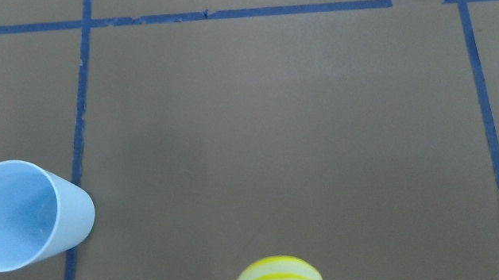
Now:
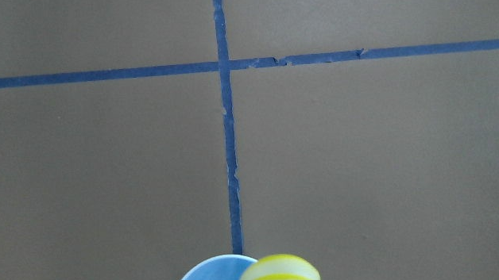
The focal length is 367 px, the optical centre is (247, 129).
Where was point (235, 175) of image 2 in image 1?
[82, 117]
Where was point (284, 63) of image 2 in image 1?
[139, 22]
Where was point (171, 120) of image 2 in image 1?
[34, 69]
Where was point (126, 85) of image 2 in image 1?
[1, 40]
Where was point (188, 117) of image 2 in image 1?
[49, 67]
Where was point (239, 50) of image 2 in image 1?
[101, 10]
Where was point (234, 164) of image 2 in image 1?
[83, 108]
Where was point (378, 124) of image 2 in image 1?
[215, 76]
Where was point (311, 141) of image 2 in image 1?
[152, 90]
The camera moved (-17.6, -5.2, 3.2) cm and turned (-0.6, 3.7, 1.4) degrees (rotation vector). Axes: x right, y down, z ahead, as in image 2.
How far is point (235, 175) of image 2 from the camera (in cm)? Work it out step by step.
In image 1: (82, 117)
Lens distortion: small
Without the rotation = (82, 117) rotated by (0.6, -3.7, -1.4) degrees = (52, 117)
Shift in x = 52 - 235 = -183 px
Pixels from centre = 52 - 247 = -195 px
Depth = (focal length × move right - pixels from centre × move ahead) / shift = (367 × (-17.6) - (-195) × 3.2) / (-183) = (-6459.2 - (-624)) / (-183) = -5835.2 / (-183) = 31.9 cm
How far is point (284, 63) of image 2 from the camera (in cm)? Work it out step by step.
In image 1: (139, 22)
Lens distortion: small
Without the rotation = (139, 22) rotated by (0.6, -3.7, -1.4) degrees = (110, 18)
Shift in x = 110 - 284 = -174 px
Pixels from centre = 110 - 247 = -137 px
Depth = (focal length × move right - pixels from centre × move ahead) / shift = (367 × (-17.6) - (-137) × 3.2) / (-174) = (-6459.2 - (-438.4)) / (-174) = -6020.8 / (-174) = 34.6 cm
